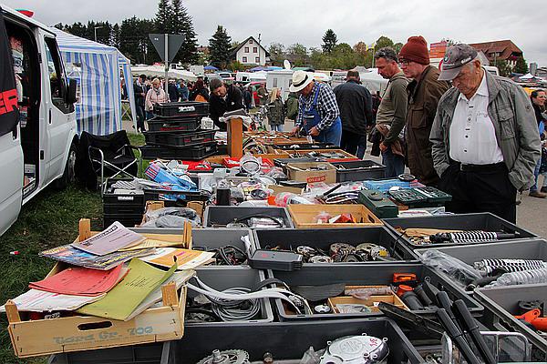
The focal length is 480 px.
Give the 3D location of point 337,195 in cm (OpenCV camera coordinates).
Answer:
(52, 11, 388)

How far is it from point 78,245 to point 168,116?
3901mm

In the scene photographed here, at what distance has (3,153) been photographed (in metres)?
4.02

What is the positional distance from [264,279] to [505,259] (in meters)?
1.39

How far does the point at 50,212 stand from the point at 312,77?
385 centimetres

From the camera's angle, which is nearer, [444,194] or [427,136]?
[444,194]

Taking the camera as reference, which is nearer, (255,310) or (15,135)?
(255,310)

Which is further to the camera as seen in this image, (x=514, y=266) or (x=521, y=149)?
(x=521, y=149)

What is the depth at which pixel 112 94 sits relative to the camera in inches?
479

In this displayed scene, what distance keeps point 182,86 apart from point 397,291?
25104mm

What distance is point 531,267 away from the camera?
97.7 inches

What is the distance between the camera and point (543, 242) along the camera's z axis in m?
2.75

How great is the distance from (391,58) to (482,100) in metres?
2.34

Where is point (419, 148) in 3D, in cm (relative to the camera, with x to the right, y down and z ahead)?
(137, -31, 450)

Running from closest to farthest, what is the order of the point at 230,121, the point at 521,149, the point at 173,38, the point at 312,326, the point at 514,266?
1. the point at 312,326
2. the point at 514,266
3. the point at 521,149
4. the point at 230,121
5. the point at 173,38

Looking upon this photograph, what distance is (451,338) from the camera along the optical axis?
1.50 metres

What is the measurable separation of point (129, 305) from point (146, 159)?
14.6 ft

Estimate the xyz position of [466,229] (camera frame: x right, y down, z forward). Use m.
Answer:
(1.30, 0.32, 3.22)

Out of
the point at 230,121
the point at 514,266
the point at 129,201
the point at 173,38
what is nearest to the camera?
the point at 514,266

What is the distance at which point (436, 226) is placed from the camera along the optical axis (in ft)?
10.5

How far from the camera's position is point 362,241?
306 centimetres

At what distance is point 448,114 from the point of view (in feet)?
11.6

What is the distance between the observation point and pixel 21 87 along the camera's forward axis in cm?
544
